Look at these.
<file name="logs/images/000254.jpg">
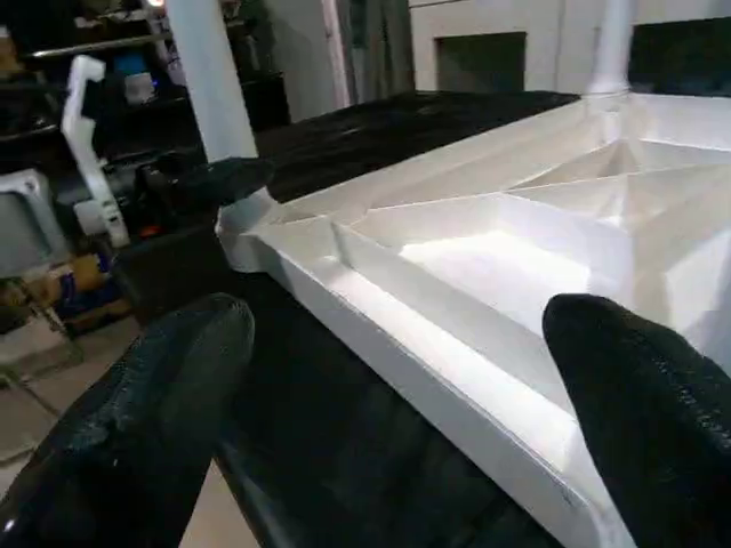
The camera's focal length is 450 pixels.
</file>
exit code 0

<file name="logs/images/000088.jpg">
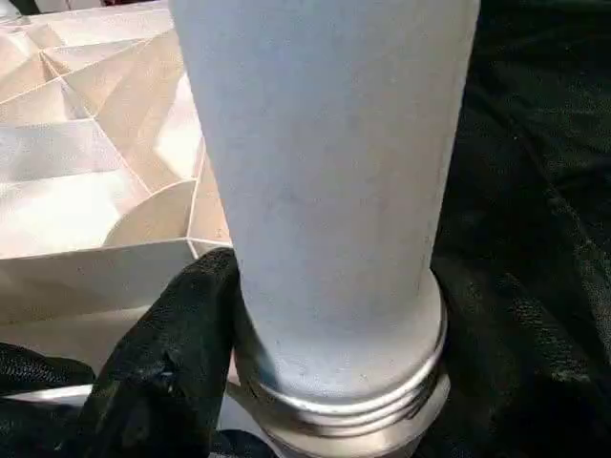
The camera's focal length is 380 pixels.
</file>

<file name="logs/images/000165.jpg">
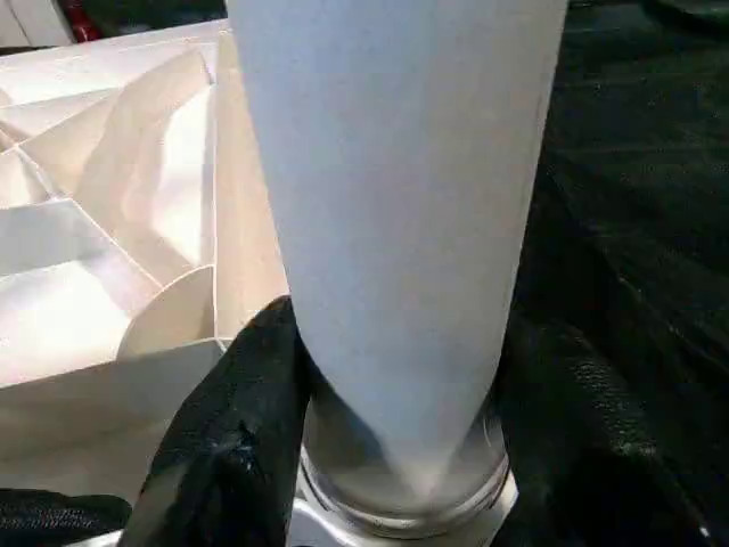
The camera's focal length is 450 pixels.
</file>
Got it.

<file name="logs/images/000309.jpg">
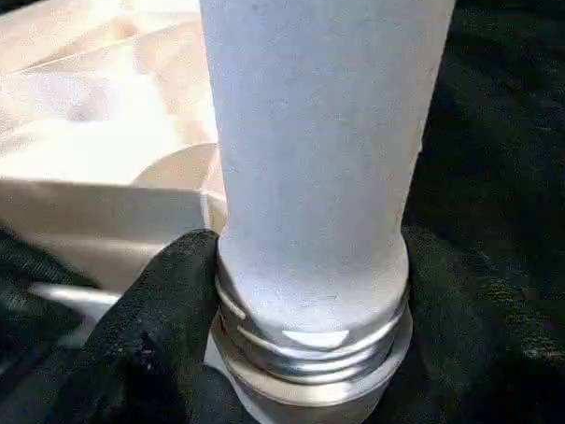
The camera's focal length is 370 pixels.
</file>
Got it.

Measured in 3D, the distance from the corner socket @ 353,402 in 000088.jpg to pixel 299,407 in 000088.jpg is 1.2 centimeters.
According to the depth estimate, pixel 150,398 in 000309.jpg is 6.4 centimeters from the camera.
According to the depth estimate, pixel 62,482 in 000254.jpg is 5.3 centimeters from the camera.
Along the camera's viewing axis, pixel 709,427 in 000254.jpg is 6.0 centimeters out.
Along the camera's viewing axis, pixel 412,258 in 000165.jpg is 5.6 centimeters out.
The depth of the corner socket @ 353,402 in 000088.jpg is 7.7 centimeters.
